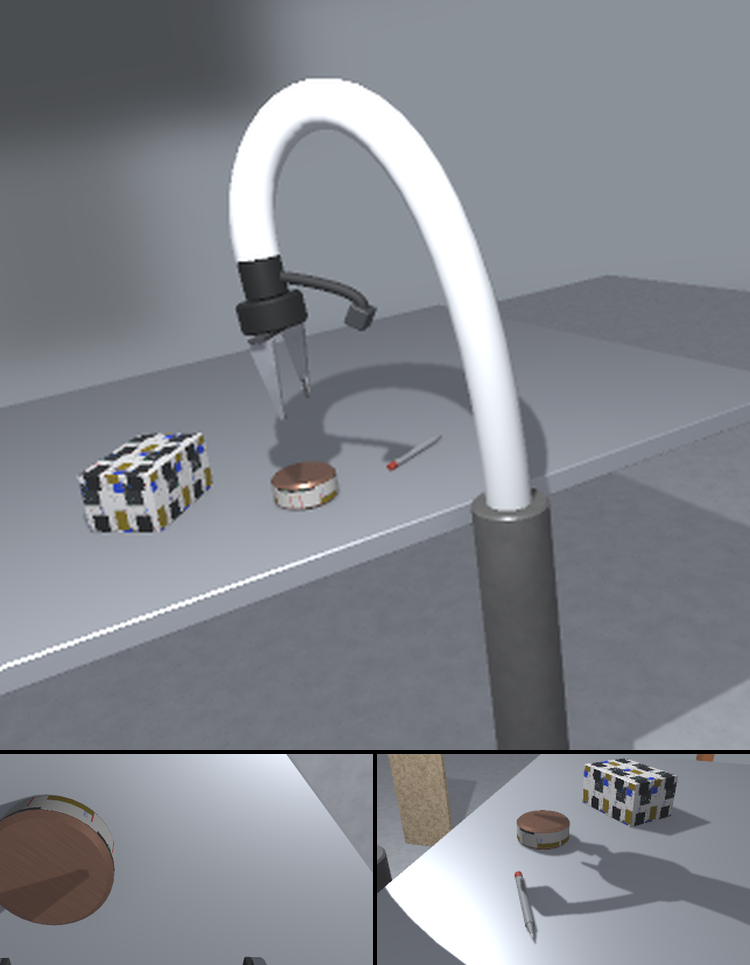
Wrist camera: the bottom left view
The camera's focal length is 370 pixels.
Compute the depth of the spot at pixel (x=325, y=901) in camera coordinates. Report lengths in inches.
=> Depth: 12.0 inches.
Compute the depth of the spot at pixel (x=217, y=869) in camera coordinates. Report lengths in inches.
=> Depth: 10.9 inches.
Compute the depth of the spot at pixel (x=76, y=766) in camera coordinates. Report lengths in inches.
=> Depth: 9.0 inches.
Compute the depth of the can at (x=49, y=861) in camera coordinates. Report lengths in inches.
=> Depth: 8.6 inches.
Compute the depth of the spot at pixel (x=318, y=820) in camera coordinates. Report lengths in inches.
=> Depth: 10.6 inches.
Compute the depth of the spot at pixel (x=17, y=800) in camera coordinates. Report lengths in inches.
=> Depth: 9.2 inches.
